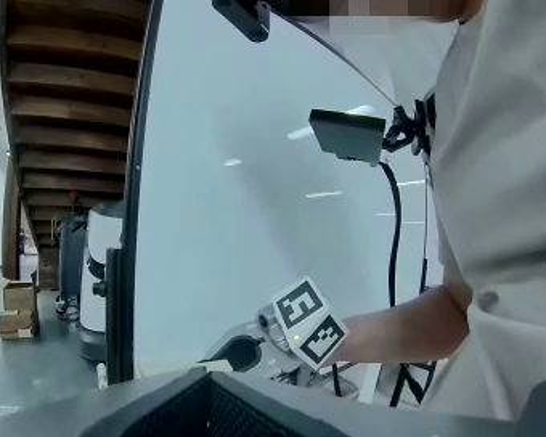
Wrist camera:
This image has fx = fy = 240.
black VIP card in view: 0
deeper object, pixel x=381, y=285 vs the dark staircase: the dark staircase
